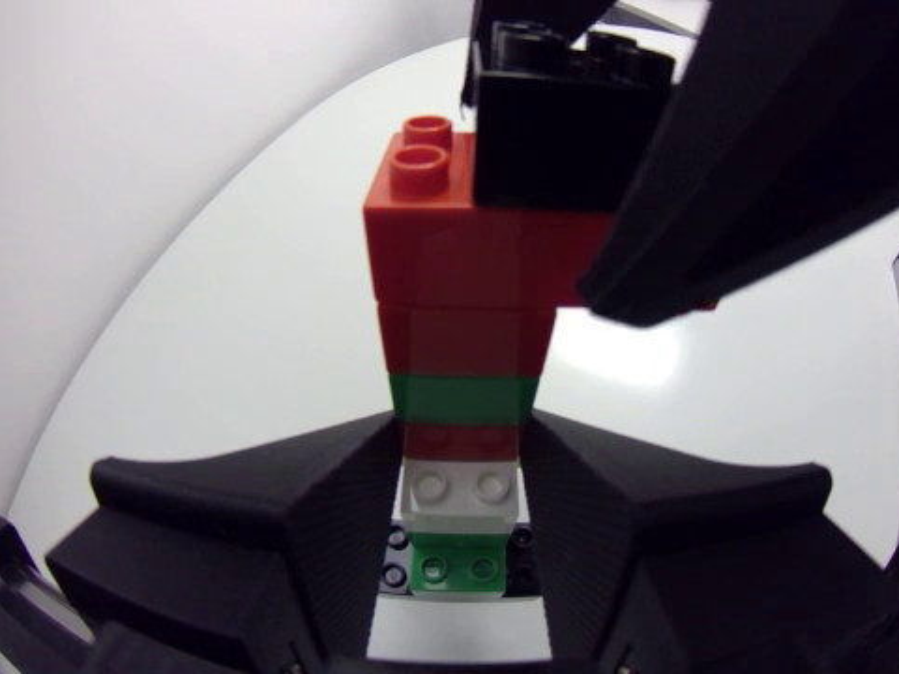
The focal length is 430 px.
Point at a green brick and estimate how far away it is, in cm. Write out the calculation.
Pixel: (474, 401)
Opposite edges: (391, 398), (532, 402)
Size in the image = sqrt((532 - 391)^2 + (402 - 398)^2) = 141 px
Real size: about 3.1 cm
Distance = focal length * real size / size in the image = 430 * 3.1 / 141 = 9.5 cm
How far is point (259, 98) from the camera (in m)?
0.585
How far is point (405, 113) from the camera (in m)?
0.569
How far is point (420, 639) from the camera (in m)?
0.200
